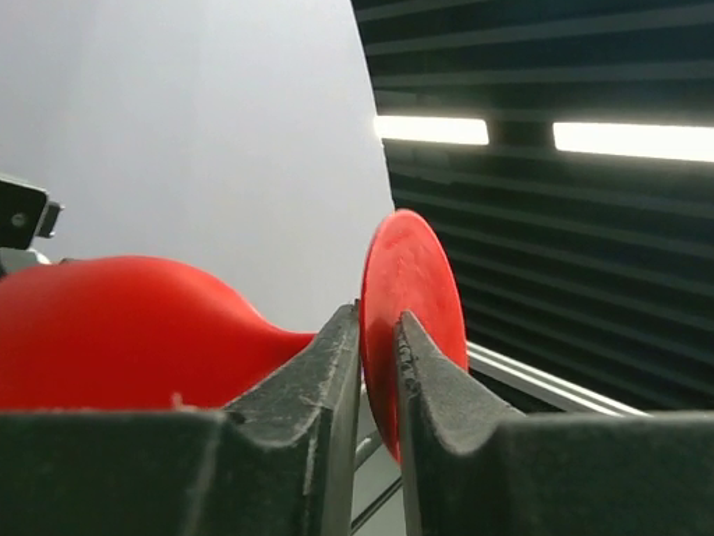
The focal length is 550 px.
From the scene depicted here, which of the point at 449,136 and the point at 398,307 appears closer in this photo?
the point at 398,307

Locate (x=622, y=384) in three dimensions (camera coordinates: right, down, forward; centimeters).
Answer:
(124.2, 54.4, 250.8)

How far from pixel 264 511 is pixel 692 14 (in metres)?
2.019

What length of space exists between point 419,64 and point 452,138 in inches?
15.77

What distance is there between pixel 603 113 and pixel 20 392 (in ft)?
7.041

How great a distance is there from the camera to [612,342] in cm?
243.4

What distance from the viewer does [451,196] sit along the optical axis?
2.743 meters

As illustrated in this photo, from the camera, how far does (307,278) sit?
880 mm

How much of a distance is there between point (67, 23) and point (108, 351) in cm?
57.0

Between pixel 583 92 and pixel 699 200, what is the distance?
564mm

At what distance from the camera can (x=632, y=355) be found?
2384mm

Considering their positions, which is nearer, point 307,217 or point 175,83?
point 175,83

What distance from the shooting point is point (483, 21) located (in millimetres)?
2162

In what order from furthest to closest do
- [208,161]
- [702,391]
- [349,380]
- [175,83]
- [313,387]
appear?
1. [702,391]
2. [208,161]
3. [175,83]
4. [349,380]
5. [313,387]

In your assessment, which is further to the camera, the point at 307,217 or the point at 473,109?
the point at 473,109

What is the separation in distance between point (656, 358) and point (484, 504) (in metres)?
2.617

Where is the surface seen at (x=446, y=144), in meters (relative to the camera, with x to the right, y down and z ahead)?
(0.439, -0.601, 2.628)

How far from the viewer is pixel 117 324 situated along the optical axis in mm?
171

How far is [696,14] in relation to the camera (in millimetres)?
1579

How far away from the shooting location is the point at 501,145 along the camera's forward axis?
2.361m

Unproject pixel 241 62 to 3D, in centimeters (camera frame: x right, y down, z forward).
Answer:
(-15.1, -27.1, 71.7)

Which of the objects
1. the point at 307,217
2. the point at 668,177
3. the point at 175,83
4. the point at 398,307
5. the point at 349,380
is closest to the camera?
the point at 349,380

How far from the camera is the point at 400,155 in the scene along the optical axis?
9.546 ft
